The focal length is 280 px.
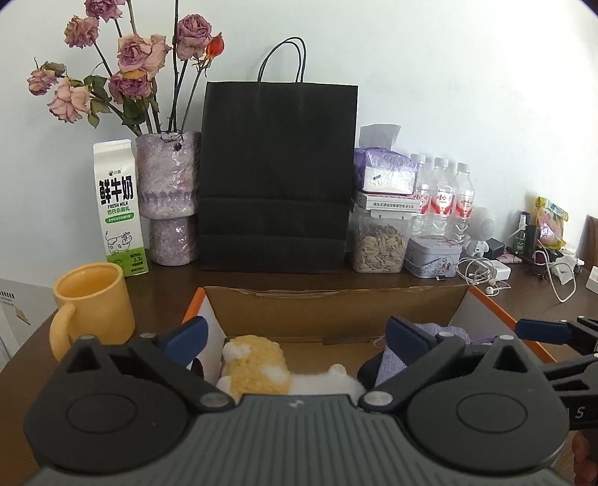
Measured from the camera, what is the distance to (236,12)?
41.4cm

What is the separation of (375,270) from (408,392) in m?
0.46

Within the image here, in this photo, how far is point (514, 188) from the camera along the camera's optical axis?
0.58 metres

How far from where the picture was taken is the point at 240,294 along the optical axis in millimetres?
286

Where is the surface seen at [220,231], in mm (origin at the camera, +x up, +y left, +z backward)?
(30, 131, -467)

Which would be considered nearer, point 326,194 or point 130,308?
point 130,308

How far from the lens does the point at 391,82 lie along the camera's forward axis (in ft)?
1.60

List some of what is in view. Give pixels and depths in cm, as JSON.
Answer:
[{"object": "milk carton", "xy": [120, 209], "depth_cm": 38.6}, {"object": "open cardboard box", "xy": [336, 310], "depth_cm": 30.1}, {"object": "seed jar", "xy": [381, 243], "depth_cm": 48.1}, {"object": "black paper bag", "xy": [277, 176], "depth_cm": 44.2}, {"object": "yellow mug", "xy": [93, 299], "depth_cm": 23.1}, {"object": "tin", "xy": [434, 256], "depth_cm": 48.0}]

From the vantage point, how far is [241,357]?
0.21 m

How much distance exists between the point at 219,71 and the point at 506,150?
2.348 ft

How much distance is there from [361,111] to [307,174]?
20.8cm

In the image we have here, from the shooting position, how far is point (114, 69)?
420mm

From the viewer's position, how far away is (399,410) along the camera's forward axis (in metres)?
0.06

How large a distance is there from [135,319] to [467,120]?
2.504 feet

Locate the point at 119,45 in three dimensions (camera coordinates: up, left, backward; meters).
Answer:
(0.285, 0.249, -0.250)

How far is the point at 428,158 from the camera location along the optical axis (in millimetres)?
530

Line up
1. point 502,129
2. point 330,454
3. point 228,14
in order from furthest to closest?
point 502,129 → point 228,14 → point 330,454

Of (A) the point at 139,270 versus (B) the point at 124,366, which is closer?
(B) the point at 124,366
